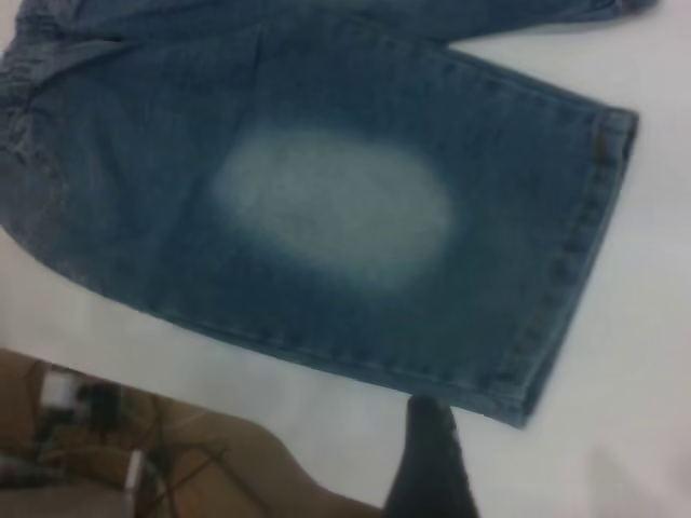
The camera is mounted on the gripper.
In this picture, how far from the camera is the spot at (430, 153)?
Roughly 41.2 cm

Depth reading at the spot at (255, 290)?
Roughly 43.1 cm

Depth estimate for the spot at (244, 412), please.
Roughly 41.6 cm

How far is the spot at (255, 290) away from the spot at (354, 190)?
Roughly 9.3 cm

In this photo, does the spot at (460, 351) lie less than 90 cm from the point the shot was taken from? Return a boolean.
True

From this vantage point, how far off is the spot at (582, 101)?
Roughly 38.3 cm

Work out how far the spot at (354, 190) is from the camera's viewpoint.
Roughly 42.5 cm

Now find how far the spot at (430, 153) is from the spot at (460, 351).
Roughly 12.6 cm

